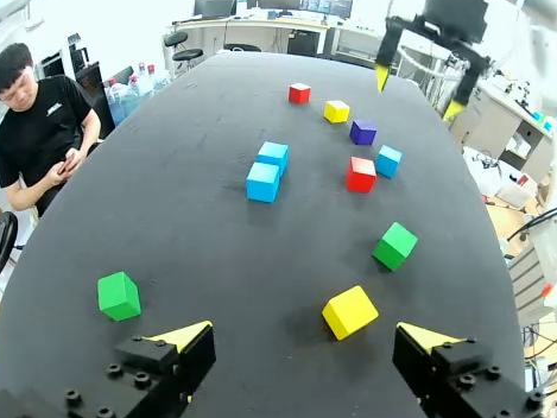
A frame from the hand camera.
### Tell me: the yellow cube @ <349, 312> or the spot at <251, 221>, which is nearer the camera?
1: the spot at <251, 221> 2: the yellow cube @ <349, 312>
2

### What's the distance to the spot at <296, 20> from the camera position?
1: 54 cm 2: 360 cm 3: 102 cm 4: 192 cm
4

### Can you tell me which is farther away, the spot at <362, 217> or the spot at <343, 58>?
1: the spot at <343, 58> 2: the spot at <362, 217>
1

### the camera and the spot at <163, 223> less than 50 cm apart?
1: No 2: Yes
2

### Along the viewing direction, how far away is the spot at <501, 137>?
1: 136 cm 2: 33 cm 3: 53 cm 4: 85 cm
1

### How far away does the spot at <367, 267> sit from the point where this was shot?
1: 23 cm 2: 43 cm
1

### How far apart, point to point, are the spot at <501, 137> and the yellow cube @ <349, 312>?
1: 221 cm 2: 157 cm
1

